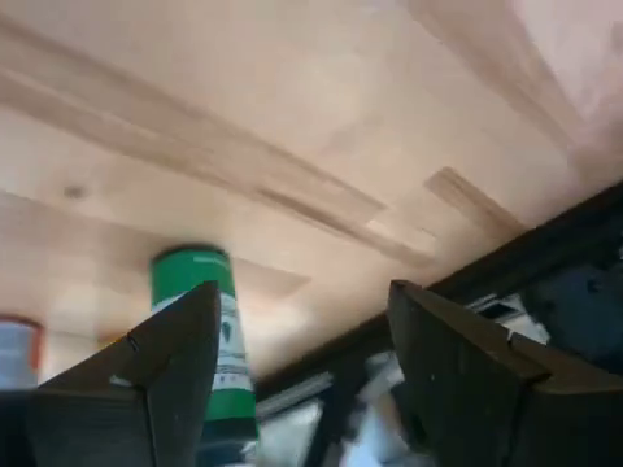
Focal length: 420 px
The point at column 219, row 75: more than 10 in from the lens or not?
nope
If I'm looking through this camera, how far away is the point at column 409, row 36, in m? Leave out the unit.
0.113
